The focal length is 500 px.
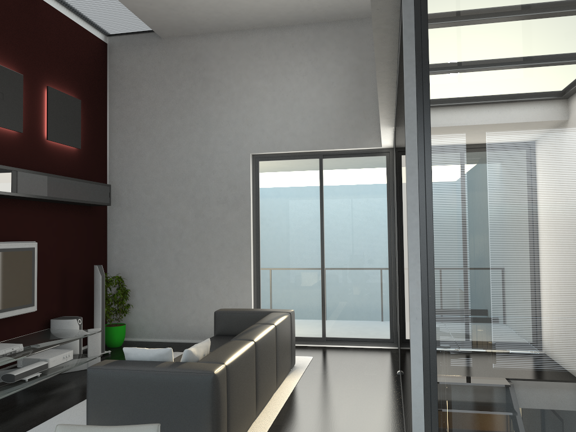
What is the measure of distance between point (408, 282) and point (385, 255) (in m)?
4.39

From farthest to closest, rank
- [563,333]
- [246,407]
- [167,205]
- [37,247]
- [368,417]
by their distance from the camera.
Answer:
[167,205]
[37,247]
[368,417]
[246,407]
[563,333]

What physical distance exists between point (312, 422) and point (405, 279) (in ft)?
6.06

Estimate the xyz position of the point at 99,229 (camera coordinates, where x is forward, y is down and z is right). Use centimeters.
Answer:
(732, 19, -277)

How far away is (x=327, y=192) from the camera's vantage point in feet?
23.0

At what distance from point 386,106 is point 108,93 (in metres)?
4.80

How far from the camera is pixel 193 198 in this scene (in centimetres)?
727

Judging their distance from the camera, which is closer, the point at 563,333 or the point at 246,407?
the point at 563,333

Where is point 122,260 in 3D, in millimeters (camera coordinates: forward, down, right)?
(7461, 660, -2469)

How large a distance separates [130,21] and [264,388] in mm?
5491

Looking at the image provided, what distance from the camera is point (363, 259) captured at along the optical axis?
22.6 ft

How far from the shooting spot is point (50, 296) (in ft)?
20.5

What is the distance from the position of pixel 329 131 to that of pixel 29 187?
381 cm

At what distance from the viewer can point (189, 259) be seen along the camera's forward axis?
725 centimetres

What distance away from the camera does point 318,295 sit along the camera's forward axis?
6962 millimetres

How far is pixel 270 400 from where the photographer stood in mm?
4577

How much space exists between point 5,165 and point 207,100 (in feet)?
9.34

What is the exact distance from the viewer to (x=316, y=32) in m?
7.00

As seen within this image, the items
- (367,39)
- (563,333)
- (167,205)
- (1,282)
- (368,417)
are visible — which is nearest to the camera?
(563,333)

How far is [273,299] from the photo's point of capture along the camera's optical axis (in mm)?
7089

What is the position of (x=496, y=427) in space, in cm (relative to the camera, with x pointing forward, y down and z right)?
(213, 91, 89)

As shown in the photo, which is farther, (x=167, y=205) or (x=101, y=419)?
(x=167, y=205)
